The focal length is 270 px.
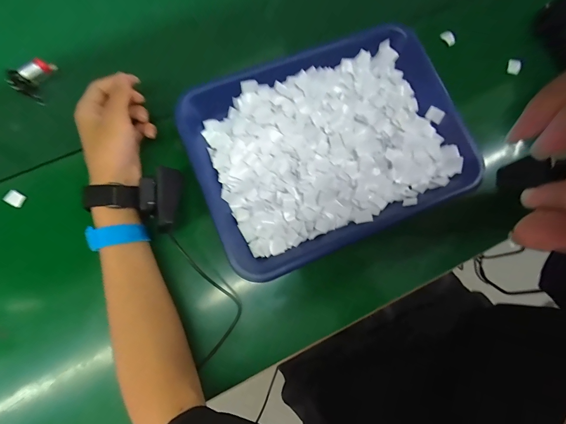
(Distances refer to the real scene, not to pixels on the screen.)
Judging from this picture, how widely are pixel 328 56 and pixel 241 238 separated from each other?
268 millimetres

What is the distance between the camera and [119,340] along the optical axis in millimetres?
254

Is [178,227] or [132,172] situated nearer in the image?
[132,172]

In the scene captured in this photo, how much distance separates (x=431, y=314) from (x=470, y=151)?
8.61 inches

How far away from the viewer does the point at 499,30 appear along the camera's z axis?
579 mm

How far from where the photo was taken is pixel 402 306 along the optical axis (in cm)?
37.4

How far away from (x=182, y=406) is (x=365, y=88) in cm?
42.0

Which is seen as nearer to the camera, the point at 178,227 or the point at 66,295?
the point at 178,227

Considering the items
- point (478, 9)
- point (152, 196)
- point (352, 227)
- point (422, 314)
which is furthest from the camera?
point (478, 9)

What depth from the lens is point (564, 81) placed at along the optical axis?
11.4 cm

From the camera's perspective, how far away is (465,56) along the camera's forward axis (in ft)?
2.15

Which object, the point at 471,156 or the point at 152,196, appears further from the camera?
the point at 471,156

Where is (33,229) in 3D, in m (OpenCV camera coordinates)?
(-0.423, 0.029, 0.460)

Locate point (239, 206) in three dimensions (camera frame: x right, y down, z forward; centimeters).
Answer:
(-5.4, -0.7, 33.1)

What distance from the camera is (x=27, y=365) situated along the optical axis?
1.557 feet

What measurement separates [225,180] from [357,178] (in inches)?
6.48

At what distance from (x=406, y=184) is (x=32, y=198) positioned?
585 mm

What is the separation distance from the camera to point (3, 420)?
309 millimetres

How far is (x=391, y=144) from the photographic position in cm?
35.2

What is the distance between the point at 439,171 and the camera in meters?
0.36

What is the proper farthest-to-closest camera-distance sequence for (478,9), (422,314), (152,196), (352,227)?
(478,9), (422,314), (352,227), (152,196)

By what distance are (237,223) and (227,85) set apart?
17.7cm

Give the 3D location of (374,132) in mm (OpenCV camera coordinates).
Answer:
(121, -105, 358)
